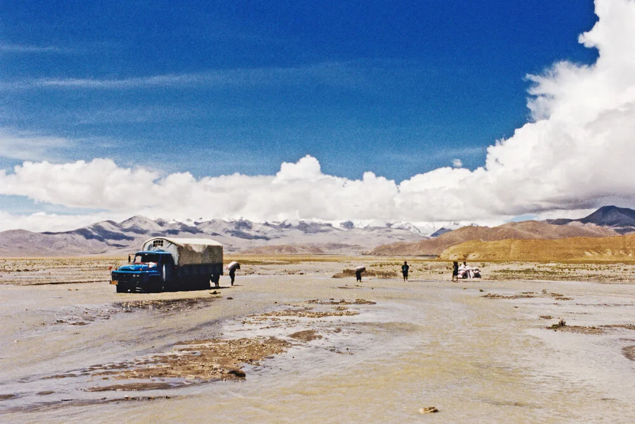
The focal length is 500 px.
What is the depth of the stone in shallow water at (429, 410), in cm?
1000.8
